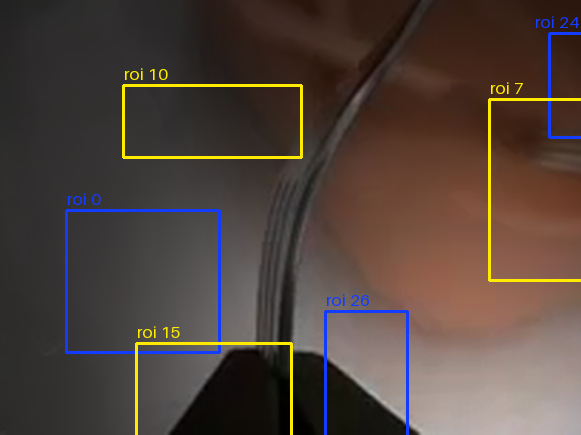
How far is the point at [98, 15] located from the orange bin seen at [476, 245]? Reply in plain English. The distance from the point at [98, 15] to the orange bin seen at [476, 245] is 9.7 inches.
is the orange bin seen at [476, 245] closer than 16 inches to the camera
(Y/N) Y
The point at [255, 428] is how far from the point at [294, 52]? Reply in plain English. A straight line from the point at [294, 52] to the point at [255, 428] would be 14.2 inches long.
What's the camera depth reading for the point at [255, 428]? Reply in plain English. The z-distance from the camera to the point at [255, 428] is 3.2 inches.
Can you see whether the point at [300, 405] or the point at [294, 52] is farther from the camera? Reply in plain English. Comparing the point at [300, 405] with the point at [294, 52], the object at greater depth is the point at [294, 52].
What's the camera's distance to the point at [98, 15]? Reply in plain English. As far as I can tell, the point at [98, 15] is 18.5 inches from the camera.
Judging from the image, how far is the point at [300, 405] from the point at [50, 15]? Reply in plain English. The estimated distance from the point at [50, 15] to the point at [300, 405] is 16.4 inches.
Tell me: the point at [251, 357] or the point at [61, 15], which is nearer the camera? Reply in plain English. Comparing the point at [251, 357] and the point at [61, 15], the smaller distance from the camera belongs to the point at [251, 357].
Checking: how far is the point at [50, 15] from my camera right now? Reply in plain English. As far as I can tell, the point at [50, 15] is 18.4 inches from the camera.
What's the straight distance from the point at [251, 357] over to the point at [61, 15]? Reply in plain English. The segment joining the point at [251, 357] and the point at [61, 15] has a length of 15.8 inches.
